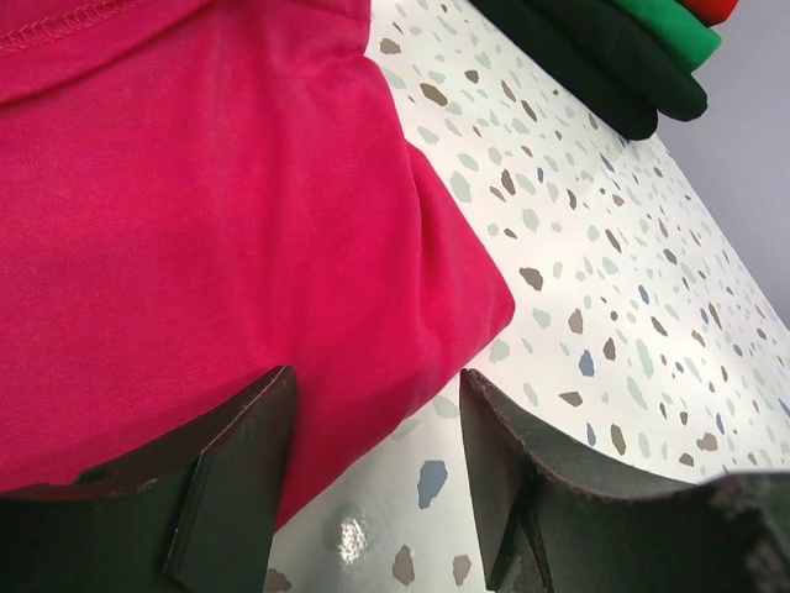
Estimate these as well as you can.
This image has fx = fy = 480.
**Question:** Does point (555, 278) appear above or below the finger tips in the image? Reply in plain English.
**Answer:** In the image, point (555, 278) is above the finger tips.

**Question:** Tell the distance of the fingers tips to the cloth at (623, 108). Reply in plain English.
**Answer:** Straight-line range from the fingertips to the cloth at (623, 108): 17.0 in.

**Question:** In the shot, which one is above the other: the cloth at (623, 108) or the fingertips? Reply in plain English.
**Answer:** The cloth at (623, 108) appears above the fingertips in the shot.

